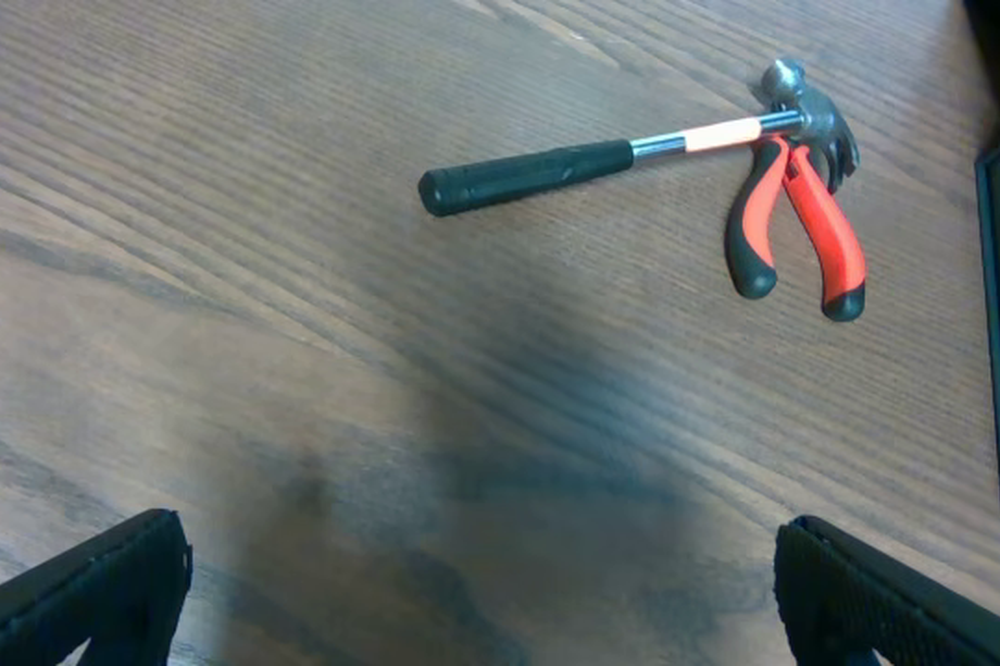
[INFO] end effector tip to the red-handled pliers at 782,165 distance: 8.6 inches
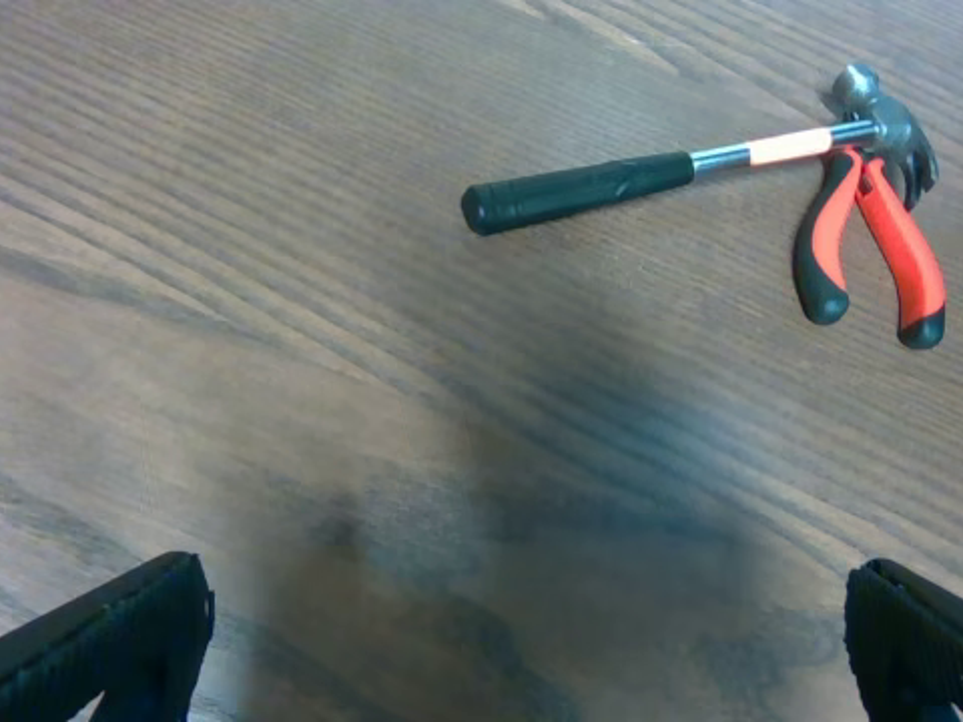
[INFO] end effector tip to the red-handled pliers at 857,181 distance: 8.9 inches
